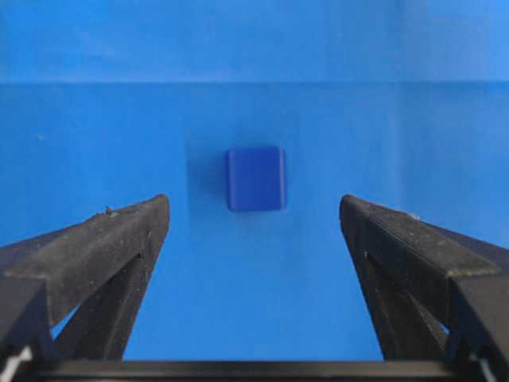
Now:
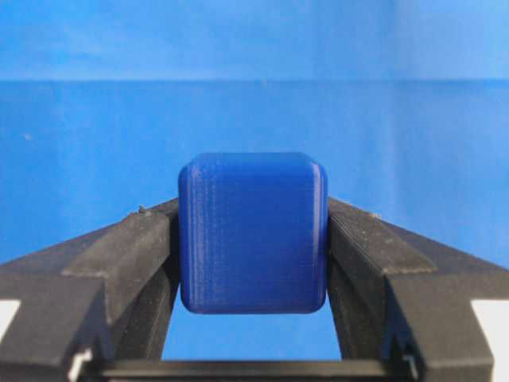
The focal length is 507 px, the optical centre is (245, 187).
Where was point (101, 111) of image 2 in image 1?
[113, 112]
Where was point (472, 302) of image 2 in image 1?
moved
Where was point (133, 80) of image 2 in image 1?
[143, 82]
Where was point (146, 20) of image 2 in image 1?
[156, 22]
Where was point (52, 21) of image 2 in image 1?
[63, 24]
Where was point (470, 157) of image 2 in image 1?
[471, 156]
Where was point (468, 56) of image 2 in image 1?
[471, 57]
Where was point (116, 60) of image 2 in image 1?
[127, 62]
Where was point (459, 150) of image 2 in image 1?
[461, 149]
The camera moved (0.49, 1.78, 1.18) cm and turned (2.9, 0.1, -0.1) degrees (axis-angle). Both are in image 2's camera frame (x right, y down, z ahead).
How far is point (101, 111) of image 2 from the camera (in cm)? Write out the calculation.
Same point in image 1: (113, 112)
Lens distortion: small
Corrected for the turn = (113, 112) rotated by (-2.9, -0.1, 0.1) degrees = (113, 138)
Shift in y = 138 - 111 = 27 px
Pixels from centre = 138 - 187 = -49 px
Depth = (focal length * move down - pixels from centre * move ahead) / shift = (507 * 1.78 - (-49) * 1.18) / 27 = (902.46 - (-57.82)) / 27 = 960.28 / 27 = 35.6 cm
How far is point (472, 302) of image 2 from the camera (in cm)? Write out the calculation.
Same point in image 1: it moved, so can't triangulate
Depth by eye ≈ 8.8 cm
